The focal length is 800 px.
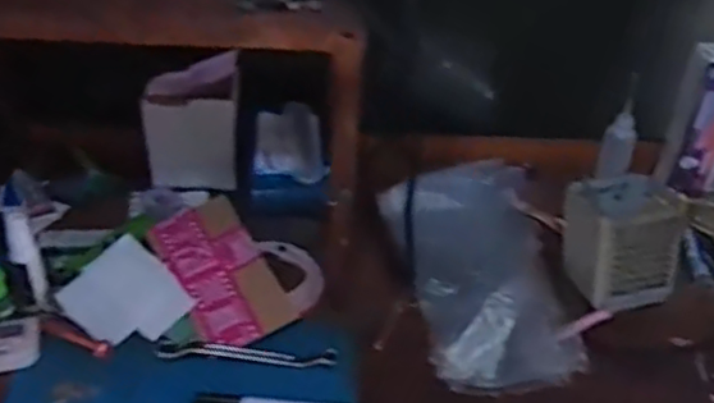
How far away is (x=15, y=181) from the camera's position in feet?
2.860

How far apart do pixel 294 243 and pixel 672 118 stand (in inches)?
17.77

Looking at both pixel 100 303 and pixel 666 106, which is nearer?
pixel 100 303

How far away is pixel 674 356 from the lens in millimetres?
738

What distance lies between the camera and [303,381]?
0.695 metres

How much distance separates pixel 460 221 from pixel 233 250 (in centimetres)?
23.2

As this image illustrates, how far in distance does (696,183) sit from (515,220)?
0.239 meters

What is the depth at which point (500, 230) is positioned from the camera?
0.839m

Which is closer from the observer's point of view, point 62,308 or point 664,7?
point 62,308

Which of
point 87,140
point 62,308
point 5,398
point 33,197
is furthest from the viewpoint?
point 87,140

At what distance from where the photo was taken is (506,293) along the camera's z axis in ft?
2.541

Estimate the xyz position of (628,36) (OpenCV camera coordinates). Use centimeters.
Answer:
(32.4, -19.7, 95.8)

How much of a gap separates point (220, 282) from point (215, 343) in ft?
0.222

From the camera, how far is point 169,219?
2.674ft

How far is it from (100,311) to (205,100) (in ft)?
0.822

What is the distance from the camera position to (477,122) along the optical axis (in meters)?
1.072

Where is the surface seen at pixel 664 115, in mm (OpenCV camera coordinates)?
(363, -101, 948)

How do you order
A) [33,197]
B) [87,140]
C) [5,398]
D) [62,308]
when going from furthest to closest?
[87,140] → [33,197] → [62,308] → [5,398]

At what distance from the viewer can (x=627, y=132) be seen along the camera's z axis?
0.915 m

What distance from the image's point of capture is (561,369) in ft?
2.334

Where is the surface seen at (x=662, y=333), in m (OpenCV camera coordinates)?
(0.287, 0.124, 0.758)

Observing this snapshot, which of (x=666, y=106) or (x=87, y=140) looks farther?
(x=87, y=140)

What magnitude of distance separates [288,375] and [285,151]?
251 millimetres
